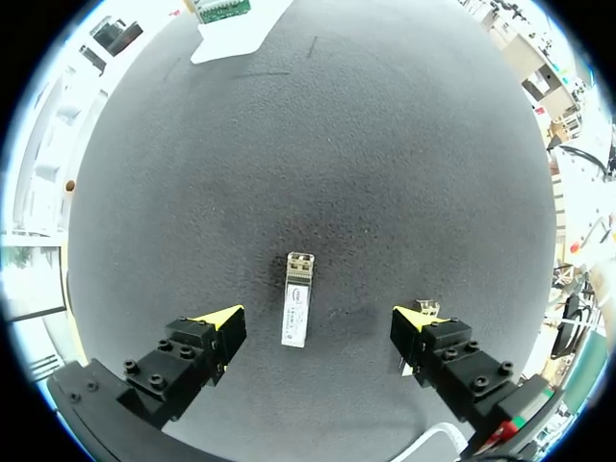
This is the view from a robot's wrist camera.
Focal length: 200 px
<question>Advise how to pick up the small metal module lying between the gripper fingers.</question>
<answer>Grip it gently by its long sides.</answer>
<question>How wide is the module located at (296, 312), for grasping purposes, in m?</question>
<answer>~0.014 meters</answer>
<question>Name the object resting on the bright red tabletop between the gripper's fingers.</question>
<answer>The tabletop is dark grey; an optical transceiver module.</answer>
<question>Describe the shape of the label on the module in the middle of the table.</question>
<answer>The label is a long, narrow rectangle.</answer>
